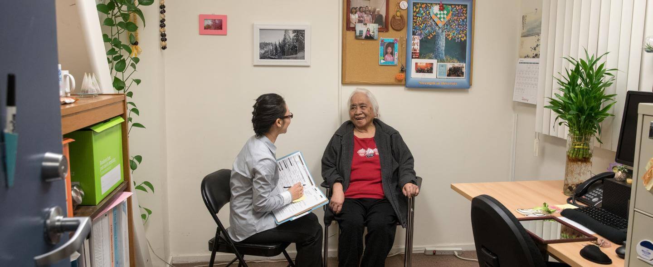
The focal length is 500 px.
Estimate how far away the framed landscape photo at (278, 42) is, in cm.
332.4
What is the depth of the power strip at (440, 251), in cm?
367.8
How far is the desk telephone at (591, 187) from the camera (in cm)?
233.2
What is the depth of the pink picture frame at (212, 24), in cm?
326.6
